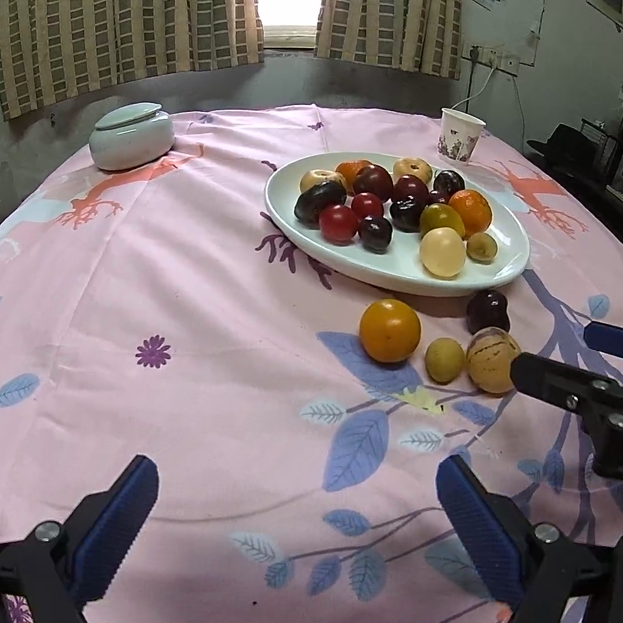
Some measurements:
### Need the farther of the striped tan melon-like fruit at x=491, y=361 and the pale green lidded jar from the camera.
The pale green lidded jar

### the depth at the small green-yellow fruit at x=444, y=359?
0.203 m

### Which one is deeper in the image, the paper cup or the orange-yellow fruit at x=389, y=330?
The paper cup

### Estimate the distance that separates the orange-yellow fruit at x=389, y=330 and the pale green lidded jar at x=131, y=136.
0.463 m

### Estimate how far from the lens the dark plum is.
0.222 m

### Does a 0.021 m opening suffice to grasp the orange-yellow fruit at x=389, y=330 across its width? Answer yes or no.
No

